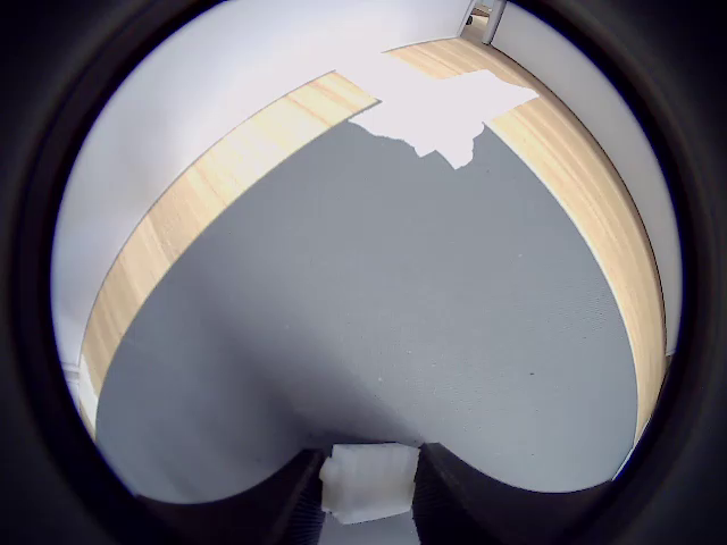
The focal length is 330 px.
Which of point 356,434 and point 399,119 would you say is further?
point 399,119

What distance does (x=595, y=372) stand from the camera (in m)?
0.093

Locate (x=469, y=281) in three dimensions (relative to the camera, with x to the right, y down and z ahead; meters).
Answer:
(0.032, 0.000, 0.097)

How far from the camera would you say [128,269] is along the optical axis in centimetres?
9.0

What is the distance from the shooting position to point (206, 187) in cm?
9.8

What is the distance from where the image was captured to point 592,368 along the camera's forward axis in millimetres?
94

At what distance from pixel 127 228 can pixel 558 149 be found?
202mm

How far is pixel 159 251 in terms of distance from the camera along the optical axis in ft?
0.304

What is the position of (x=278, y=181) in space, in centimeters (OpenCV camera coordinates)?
(-2.9, -3.4, 10.0)

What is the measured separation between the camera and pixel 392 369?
0.091 m

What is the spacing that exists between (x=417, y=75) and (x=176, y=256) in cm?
12.8

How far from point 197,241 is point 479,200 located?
9.9cm

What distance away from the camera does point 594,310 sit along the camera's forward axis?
99mm

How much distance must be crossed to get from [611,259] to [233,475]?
0.617 ft

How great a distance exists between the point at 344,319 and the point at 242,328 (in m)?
0.031

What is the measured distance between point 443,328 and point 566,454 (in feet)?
0.310

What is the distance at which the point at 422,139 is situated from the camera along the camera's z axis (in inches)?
4.18

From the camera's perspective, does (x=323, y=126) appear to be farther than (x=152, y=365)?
Yes

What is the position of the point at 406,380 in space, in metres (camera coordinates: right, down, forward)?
(0.011, 0.029, 0.090)

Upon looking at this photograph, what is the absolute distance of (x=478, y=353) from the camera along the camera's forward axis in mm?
93
